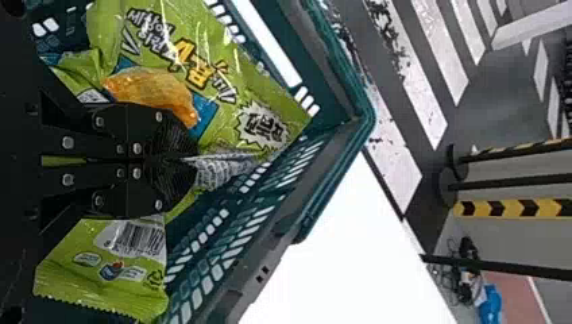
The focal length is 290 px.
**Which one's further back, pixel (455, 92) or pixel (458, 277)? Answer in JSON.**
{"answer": "pixel (455, 92)"}

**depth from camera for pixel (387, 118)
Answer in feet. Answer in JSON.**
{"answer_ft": 6.3}

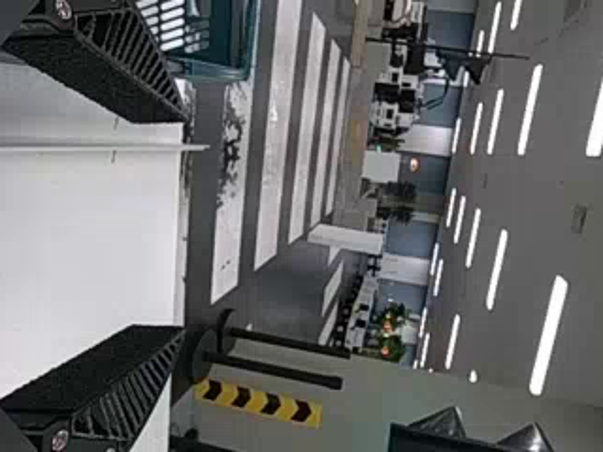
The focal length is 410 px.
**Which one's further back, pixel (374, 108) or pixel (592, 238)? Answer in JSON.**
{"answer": "pixel (374, 108)"}

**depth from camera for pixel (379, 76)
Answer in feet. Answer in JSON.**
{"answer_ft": 27.6}

